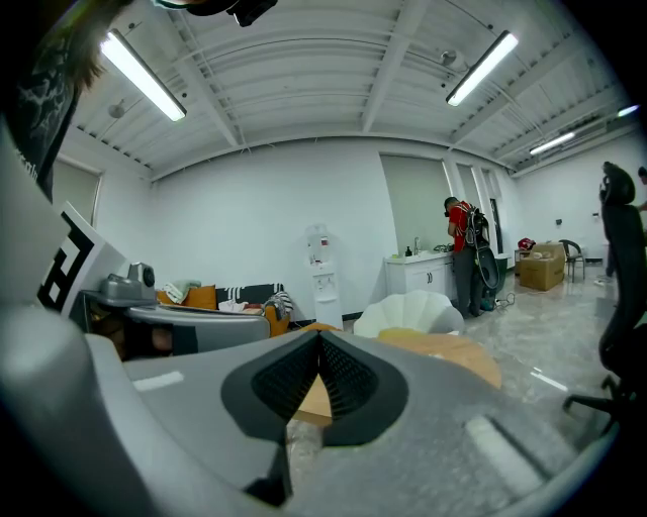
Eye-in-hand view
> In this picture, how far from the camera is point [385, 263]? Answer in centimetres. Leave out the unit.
198.0
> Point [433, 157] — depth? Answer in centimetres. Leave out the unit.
210.7
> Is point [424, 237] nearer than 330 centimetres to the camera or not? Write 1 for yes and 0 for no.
1
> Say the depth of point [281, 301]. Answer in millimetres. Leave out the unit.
1489
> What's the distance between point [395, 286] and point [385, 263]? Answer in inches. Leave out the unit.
13.9
